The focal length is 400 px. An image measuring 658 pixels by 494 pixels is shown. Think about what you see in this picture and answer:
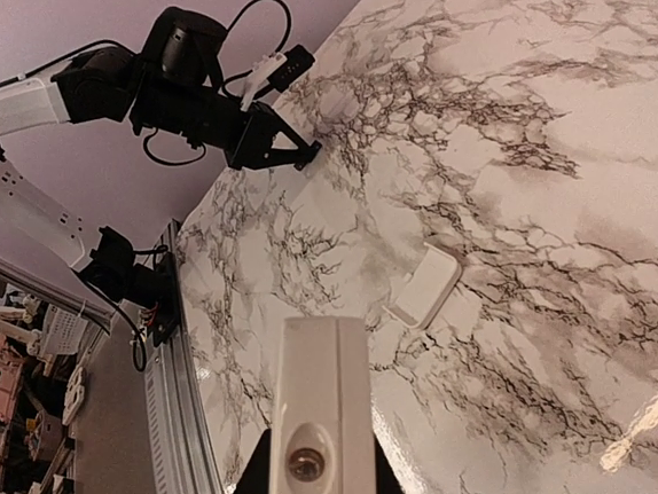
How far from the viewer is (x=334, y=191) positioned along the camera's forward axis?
0.403 meters

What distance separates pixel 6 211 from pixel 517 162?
57.8 centimetres

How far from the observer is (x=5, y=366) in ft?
8.907

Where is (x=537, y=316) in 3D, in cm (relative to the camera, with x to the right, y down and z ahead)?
(11.9, 4.0, 20.3)

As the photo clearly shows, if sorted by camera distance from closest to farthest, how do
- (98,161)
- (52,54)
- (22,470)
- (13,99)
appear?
(13,99) < (52,54) < (98,161) < (22,470)

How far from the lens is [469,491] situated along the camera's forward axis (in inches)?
7.10

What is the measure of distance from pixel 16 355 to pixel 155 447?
363.0 cm

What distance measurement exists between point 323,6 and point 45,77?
55.5 cm

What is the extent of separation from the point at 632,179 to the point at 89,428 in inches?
35.32

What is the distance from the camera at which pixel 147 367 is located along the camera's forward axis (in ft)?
1.775

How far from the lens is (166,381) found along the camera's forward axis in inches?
18.84

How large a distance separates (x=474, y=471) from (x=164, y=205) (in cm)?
71.7

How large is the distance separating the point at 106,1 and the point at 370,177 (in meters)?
0.573

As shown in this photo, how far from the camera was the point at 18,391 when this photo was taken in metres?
2.580

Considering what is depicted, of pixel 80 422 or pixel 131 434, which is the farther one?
pixel 80 422

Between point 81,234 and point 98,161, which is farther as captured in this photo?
point 98,161

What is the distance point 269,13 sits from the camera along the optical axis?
645 millimetres

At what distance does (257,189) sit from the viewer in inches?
21.12

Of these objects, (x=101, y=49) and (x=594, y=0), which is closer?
(x=594, y=0)

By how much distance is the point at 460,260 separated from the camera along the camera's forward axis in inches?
10.22

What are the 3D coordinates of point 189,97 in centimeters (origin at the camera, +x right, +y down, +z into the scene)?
(-13.9, -15.0, 36.0)

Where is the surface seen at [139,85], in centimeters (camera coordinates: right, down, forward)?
(-18.3, -15.8, 33.1)

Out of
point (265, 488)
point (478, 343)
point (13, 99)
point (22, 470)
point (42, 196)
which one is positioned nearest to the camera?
point (265, 488)
